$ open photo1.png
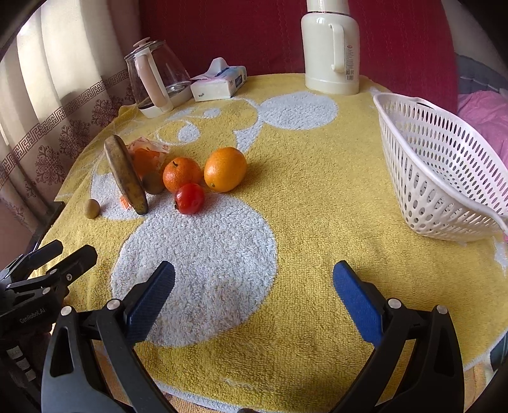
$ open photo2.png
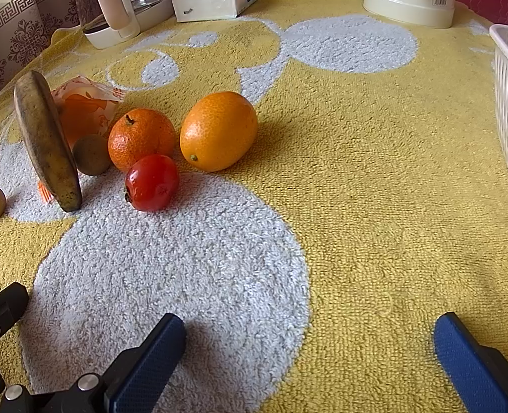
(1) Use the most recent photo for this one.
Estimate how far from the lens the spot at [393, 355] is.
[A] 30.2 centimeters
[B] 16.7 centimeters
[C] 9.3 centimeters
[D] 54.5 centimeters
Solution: [C]
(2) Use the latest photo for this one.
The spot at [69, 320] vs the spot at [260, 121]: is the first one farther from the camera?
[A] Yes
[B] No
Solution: [B]
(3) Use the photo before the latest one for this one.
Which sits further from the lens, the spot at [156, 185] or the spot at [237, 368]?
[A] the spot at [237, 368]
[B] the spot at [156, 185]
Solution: [B]
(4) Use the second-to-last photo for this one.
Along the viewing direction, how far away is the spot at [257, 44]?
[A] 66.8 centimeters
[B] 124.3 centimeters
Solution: [A]
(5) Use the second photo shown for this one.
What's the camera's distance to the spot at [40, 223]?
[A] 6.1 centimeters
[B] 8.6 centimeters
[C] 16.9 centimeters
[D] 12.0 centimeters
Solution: [C]
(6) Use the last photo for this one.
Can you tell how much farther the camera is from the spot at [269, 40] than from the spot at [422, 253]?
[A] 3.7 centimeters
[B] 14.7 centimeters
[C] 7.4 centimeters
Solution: [B]
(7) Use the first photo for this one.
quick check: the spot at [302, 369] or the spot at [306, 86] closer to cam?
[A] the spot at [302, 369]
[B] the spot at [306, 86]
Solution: [A]
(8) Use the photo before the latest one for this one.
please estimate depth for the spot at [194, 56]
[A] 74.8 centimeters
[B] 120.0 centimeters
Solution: [A]
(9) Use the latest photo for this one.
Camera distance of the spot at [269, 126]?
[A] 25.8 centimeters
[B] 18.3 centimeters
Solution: [B]
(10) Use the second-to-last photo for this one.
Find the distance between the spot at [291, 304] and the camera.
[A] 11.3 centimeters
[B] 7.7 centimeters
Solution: [A]
